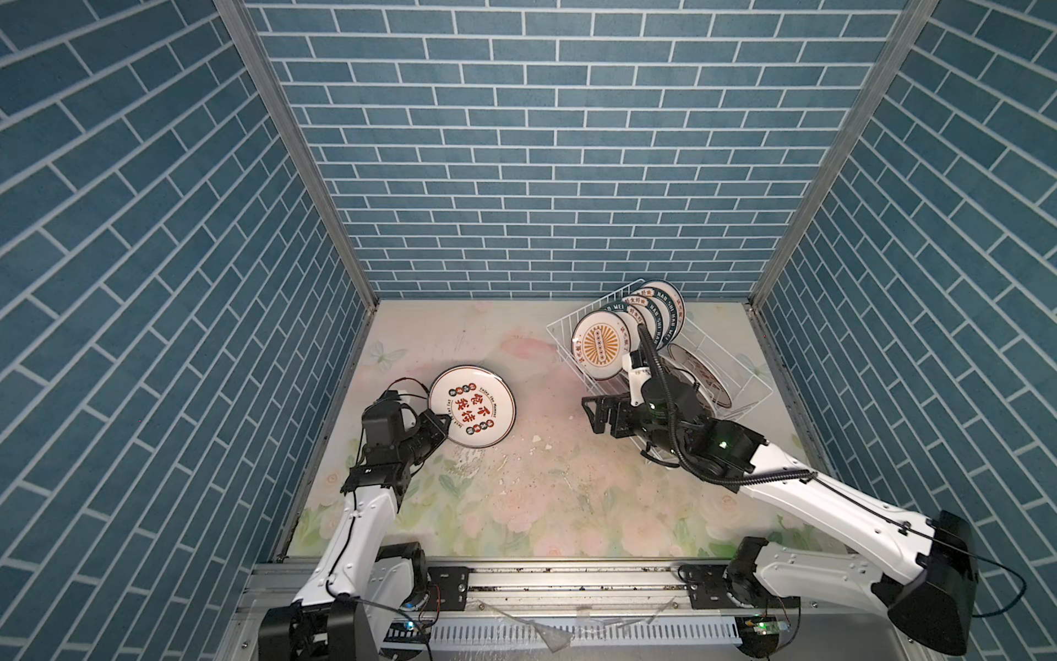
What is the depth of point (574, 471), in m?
0.901
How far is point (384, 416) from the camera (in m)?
0.644
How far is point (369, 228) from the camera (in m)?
1.074
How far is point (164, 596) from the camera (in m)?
0.602
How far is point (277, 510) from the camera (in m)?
0.843
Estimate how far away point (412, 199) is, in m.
1.007
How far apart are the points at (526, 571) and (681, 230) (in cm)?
89.0
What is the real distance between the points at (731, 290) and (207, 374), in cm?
128.5
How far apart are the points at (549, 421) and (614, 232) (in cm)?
52.2
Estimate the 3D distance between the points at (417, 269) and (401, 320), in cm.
15.9
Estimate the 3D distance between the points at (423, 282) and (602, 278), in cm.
53.9
